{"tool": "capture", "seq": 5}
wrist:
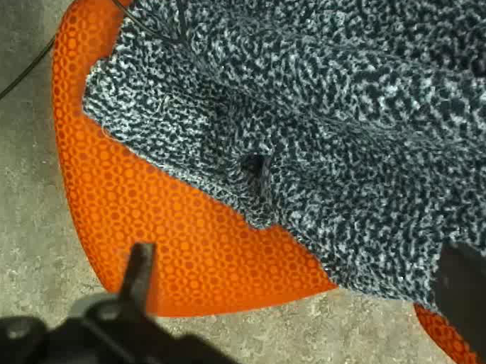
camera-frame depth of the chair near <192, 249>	30.1 inches
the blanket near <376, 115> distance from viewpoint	18.2 inches
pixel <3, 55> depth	42.9 inches
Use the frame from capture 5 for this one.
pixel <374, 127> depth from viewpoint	18.8 inches
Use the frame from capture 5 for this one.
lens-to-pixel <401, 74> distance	17.4 inches
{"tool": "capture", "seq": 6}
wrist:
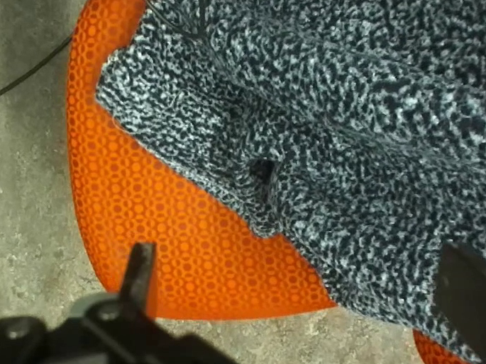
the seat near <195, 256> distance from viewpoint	29.5 inches
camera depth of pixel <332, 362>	59.4 inches
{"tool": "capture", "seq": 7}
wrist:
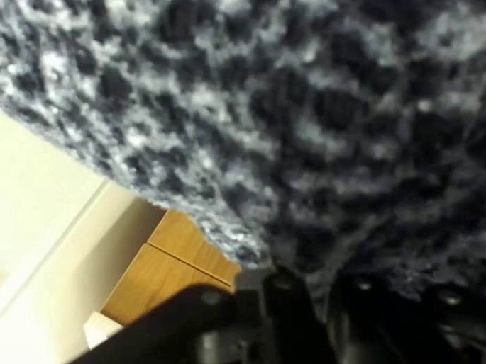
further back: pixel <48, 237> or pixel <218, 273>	Pixel <218, 273>
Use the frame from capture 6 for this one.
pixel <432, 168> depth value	19.4 inches
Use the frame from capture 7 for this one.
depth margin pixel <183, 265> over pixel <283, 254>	30.2 inches
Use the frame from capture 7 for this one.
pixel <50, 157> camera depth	32.4 inches
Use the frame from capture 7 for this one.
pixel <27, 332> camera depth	29.6 inches
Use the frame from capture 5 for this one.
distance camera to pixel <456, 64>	19.6 inches
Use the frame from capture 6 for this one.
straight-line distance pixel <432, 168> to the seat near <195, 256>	14.6 inches
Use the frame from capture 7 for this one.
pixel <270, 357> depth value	3.7 inches
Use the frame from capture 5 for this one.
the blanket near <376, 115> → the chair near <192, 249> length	15.4 inches
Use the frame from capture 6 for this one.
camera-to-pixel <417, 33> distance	21.1 inches
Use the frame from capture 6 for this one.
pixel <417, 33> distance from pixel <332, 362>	46.5 inches
